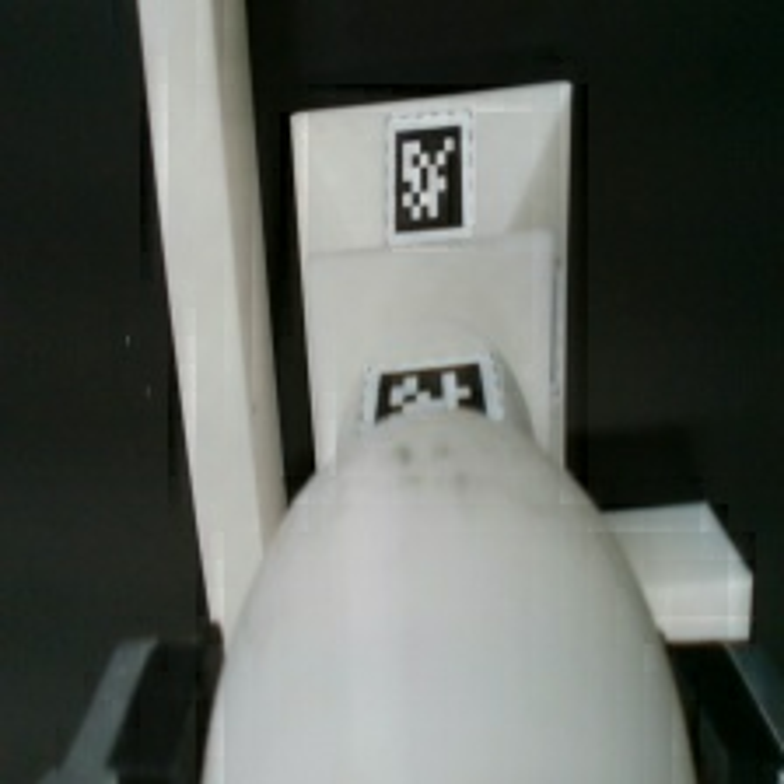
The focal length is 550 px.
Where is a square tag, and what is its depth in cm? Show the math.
Pixel: (428, 155)
Endpoints: (390, 178), (470, 178)
Span in pixels = 470 - 390 = 80 px
True span: about 2.5 cm
Distance = focal length * true span / span in pixels = 550 * 2.5 / 80 = 17.2 cm
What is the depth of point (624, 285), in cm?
19.1
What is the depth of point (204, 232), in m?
0.167
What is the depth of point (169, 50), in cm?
15.8
